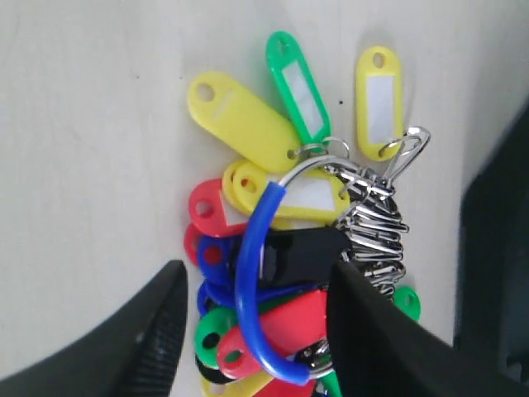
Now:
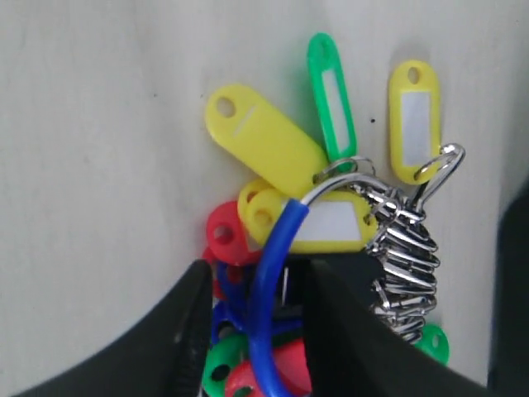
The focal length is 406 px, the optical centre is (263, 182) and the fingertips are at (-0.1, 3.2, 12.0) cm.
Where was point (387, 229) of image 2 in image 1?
[356, 206]
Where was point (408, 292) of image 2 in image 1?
[377, 260]
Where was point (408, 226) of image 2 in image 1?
[377, 202]
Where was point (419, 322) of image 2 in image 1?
[389, 290]
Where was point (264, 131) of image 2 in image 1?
[241, 114]
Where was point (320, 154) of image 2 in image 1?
[293, 134]
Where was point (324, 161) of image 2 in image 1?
[297, 141]
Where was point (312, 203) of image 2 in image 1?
[288, 183]
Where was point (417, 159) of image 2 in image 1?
[381, 137]
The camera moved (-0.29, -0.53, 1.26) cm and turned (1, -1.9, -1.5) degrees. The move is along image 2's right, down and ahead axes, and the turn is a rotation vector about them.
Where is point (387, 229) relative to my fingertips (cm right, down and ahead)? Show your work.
In image 1: (356, 206)
Lens distortion: small
Without the rotation = (356, 206) rotated by (-1, 1.9, 1.5) degrees = (370, 216)
Shift in x = 370 - 387 = -17 px
Pixels from centre = 370 - 263 = 107 px
Depth = (focal length * move right - pixels from centre * move ahead) / shift = (406 * (-0.29) - 107 * 1.26) / (-17) = (-117.74 - 134.82) / (-17) = -252.56 / (-17) = 14.9 cm
Right of the camera = (x - centre x) * depth / focal length = (387 - 263) * 14.9 / 406 = 4.6 cm
Down from the camera = (y - centre y) * depth / focal length = (229 - 182) * 14.9 / 406 = 1.7 cm
From the fingertips = (right, down, depth) - fingertips = (4.6, 1.7, 14.9) - (-0.1, 3.2, 12.0) = (4.7, -1.5, 2.9) cm
Would closing now pinch that exact spot? no
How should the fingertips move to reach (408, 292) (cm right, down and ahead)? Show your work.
In image 1: (377, 260)
Lens distortion: small
Without the rotation = (377, 260) rotated by (-1, 1.9, 1.5) degrees = (390, 271)
Shift in y = 271 - 292 = -21 px
Pixels from centre = 271 - 182 = 89 px
Depth = (focal length * move down - pixels from centre * move ahead) / shift = (406 * (-0.53) - 89 * 1.26) / (-21) = (-215.18 - 112.14) / (-21) = -327.32 / (-21) = 15.6 cm
Right of the camera = (x - centre x) * depth / focal length = (408 - 263) * 15.6 / 406 = 5.6 cm
Down from the camera = (y - centre y) * depth / focal length = (292 - 182) * 15.6 / 406 = 4.2 cm
From the fingertips = (right, down, depth) - fingertips = (5.6, 4.2, 15.6) - (-0.1, 3.2, 12.0) = (5.7, 1.0, 3.6) cm
Would closing now pinch that exact spot? no
